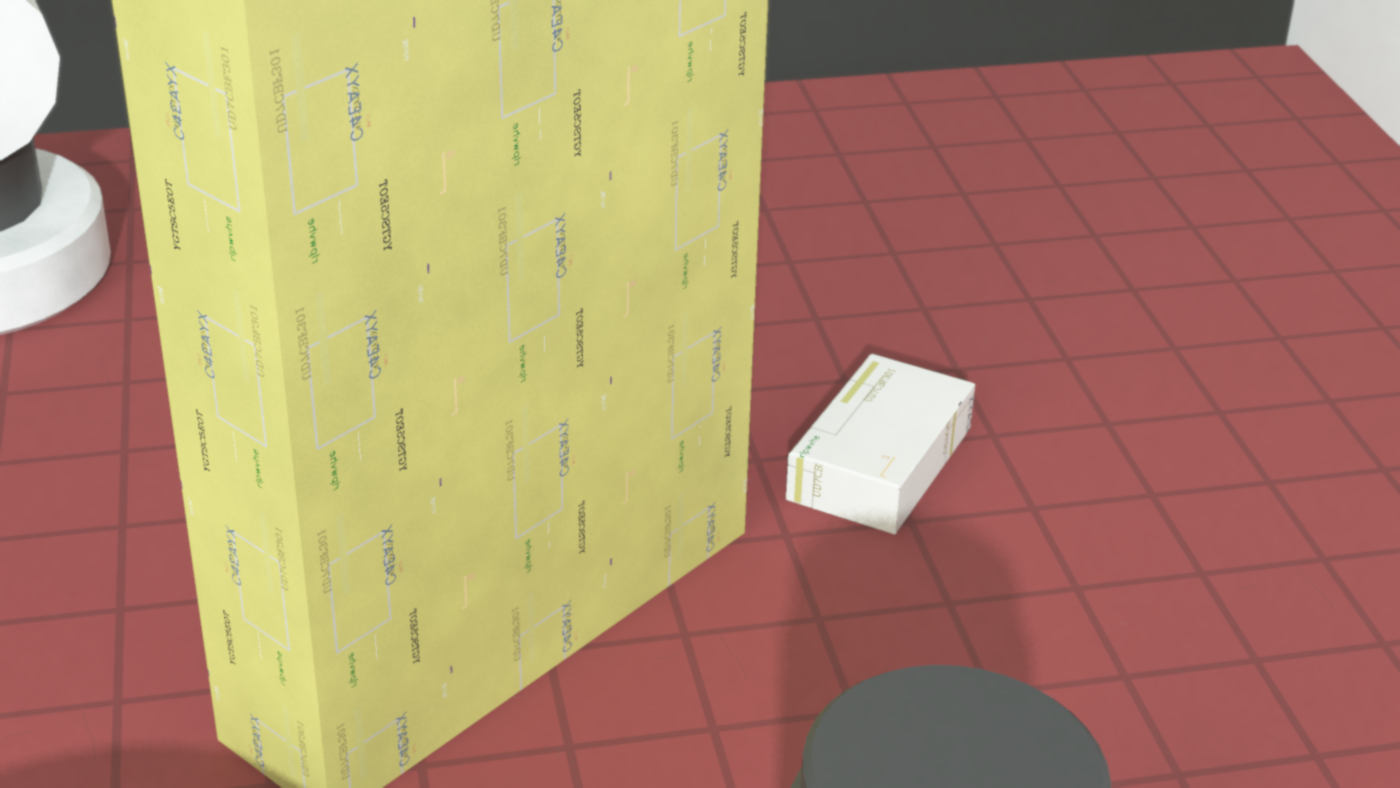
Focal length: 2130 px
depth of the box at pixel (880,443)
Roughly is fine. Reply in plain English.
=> The scene depth at the box at pixel (880,443) is 0.79 meters.
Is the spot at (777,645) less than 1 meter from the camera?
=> yep
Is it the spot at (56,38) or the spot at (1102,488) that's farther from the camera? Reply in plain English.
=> In terms of distance to the camera, between the spot at (56,38) and the spot at (1102,488) the larger belongs to the spot at (56,38).
